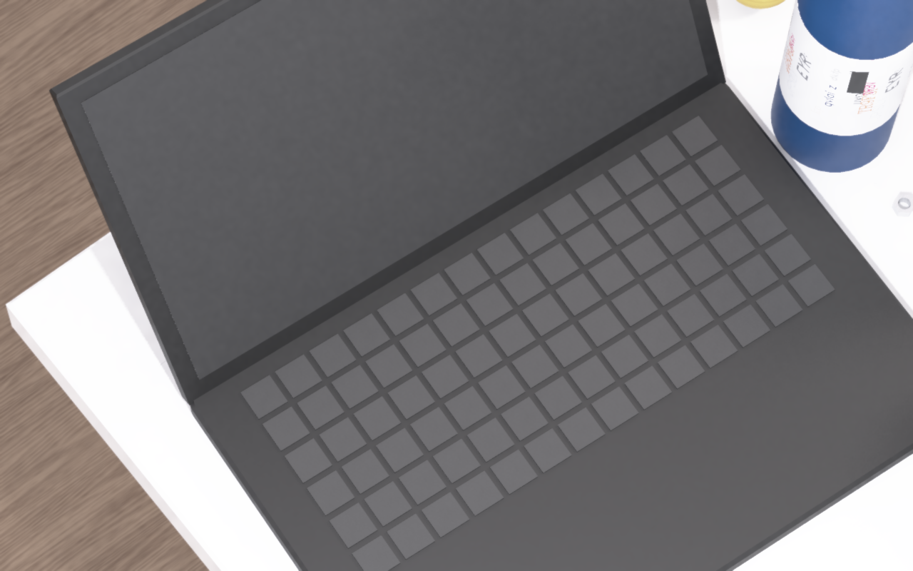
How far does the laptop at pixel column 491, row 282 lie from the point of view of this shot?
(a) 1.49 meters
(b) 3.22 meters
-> (a)
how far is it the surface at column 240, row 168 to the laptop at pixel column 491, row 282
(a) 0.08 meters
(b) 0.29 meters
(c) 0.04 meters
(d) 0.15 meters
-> (d)
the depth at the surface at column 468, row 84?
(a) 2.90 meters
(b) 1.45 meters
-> (b)
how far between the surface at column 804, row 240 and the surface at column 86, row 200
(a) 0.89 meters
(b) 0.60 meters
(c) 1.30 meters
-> (a)
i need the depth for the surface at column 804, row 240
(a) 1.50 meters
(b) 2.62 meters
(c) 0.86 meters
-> (a)
